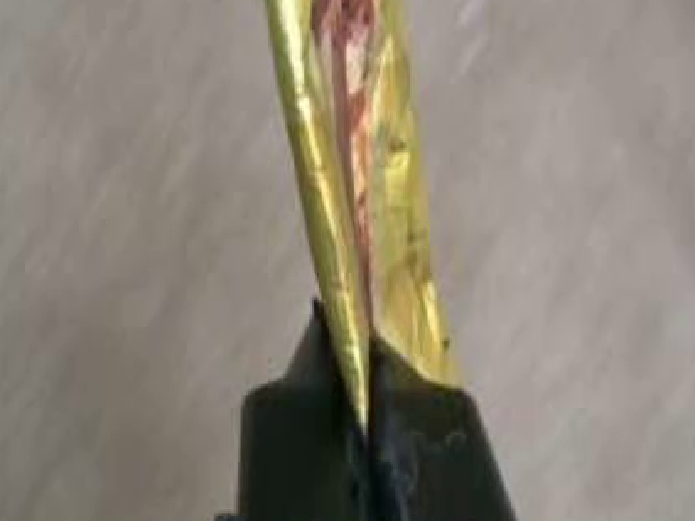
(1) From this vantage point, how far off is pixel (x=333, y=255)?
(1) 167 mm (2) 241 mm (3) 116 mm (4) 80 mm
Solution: 3
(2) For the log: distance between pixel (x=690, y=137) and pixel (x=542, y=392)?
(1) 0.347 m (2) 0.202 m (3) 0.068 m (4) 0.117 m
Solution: 1
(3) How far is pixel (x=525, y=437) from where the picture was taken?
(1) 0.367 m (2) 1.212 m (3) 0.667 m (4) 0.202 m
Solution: 1
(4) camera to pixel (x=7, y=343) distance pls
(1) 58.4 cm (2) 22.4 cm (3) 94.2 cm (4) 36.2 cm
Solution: 2
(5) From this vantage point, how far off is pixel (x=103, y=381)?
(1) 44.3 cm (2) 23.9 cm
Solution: 2
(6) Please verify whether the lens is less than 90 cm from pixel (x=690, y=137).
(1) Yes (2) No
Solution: 1
